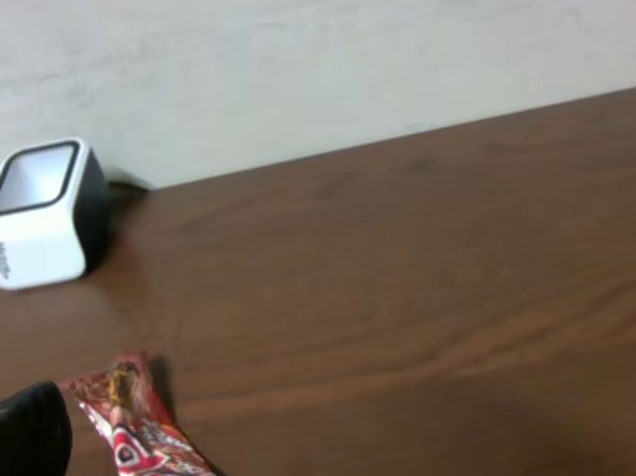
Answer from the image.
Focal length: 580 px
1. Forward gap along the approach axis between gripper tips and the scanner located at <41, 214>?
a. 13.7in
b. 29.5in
a. 13.7in
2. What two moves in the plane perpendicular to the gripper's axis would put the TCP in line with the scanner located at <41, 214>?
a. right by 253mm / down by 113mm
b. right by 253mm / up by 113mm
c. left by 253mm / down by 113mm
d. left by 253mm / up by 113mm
c. left by 253mm / down by 113mm
